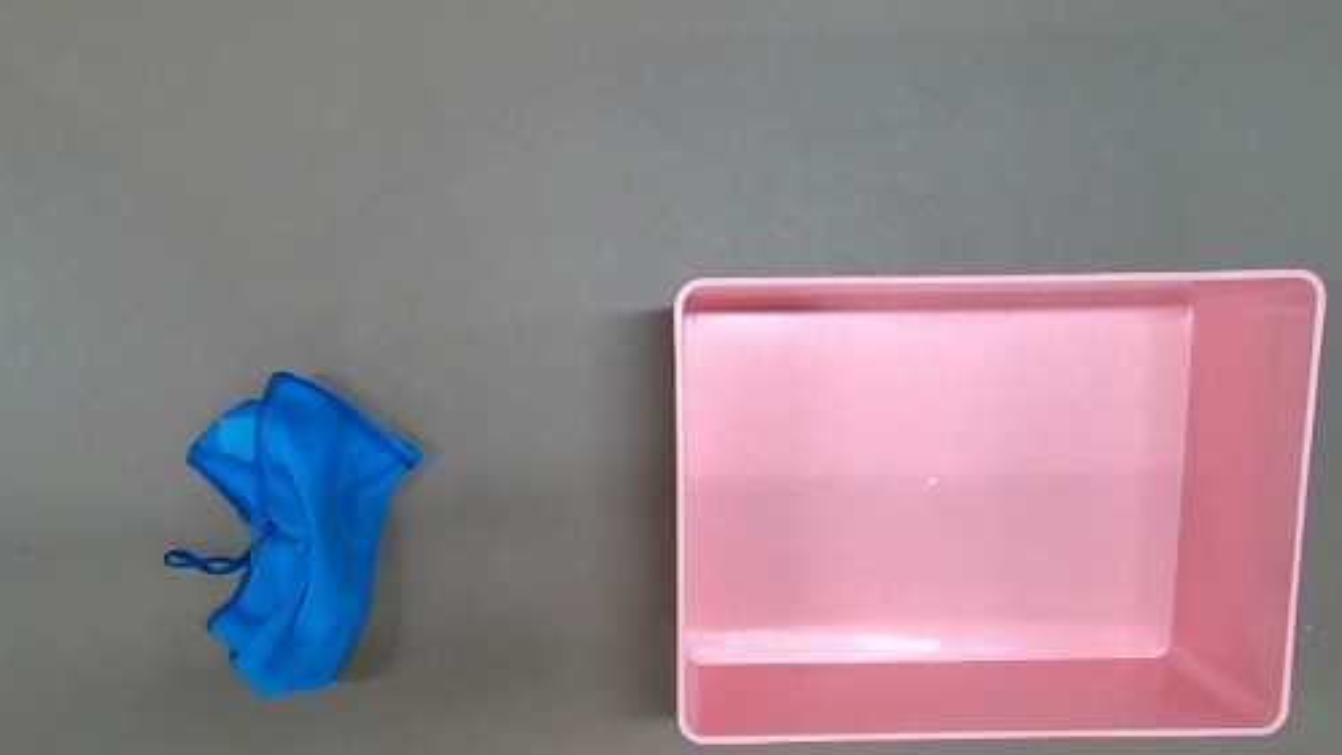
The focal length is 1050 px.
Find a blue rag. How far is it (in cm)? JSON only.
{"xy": [305, 467], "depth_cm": 59.4}
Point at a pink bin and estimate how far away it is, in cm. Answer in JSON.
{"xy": [993, 508], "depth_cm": 62.3}
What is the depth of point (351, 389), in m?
0.62
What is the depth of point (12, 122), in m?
0.60
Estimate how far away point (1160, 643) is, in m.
0.64
